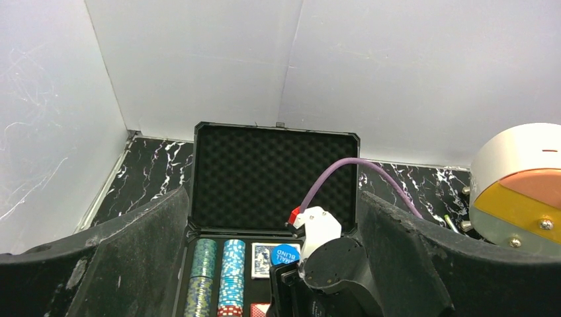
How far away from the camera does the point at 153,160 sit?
28.02 inches

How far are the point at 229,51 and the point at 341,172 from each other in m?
0.355

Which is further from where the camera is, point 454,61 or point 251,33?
point 454,61

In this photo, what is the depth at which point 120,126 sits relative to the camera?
29.21 inches

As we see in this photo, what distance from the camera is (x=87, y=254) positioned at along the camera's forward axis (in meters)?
0.072

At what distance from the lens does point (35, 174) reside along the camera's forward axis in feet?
1.537

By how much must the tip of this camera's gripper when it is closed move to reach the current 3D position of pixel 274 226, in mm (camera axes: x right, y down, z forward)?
(2, 112, 421)

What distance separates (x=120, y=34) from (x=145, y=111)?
0.643 ft

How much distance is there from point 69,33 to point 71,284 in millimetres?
612

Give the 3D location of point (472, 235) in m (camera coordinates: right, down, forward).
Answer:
(0.468, 0.176, 0.671)

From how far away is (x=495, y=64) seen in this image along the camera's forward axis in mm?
635

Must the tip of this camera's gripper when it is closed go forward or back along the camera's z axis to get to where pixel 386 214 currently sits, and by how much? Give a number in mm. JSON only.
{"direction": "back", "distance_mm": 38}

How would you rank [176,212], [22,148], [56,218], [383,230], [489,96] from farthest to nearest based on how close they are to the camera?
[489,96] > [56,218] > [22,148] > [176,212] > [383,230]

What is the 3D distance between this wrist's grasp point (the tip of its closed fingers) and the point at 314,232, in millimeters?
191

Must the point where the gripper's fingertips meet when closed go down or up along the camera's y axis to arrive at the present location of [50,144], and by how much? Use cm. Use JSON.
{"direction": "up", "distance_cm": 4.8}

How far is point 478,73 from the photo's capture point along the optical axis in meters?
0.650

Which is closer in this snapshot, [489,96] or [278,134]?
[278,134]

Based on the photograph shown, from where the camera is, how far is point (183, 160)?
2.376 feet

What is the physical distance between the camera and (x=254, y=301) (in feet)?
1.524

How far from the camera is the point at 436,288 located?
3.02 inches

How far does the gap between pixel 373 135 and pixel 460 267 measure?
75.3cm

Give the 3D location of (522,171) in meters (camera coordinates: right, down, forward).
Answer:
(0.463, 0.019, 0.527)

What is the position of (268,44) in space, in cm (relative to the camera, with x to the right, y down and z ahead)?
(-1.4, -25.0, 61.0)

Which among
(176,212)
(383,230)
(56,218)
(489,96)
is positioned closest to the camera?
(383,230)

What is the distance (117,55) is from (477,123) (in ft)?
2.952

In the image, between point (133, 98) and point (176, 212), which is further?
point (133, 98)

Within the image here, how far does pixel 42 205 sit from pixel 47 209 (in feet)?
0.050
